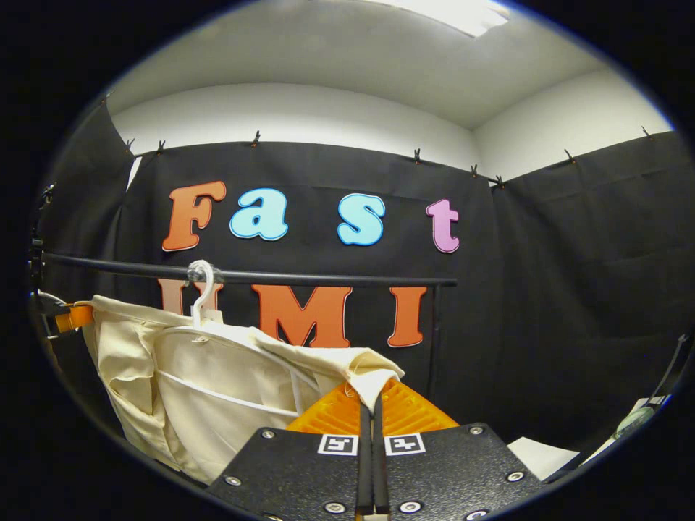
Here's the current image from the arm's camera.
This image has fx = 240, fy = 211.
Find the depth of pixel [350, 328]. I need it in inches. Estimated at 34.4 inches.
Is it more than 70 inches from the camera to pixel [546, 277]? No
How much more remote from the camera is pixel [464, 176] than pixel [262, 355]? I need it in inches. It's 35.4 inches farther away.
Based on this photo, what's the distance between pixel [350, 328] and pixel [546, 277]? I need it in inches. I'd say 38.2 inches.
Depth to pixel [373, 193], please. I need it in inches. The depth is 38.5 inches.
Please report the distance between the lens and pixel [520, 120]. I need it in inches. Its depth is about 44.0 inches.
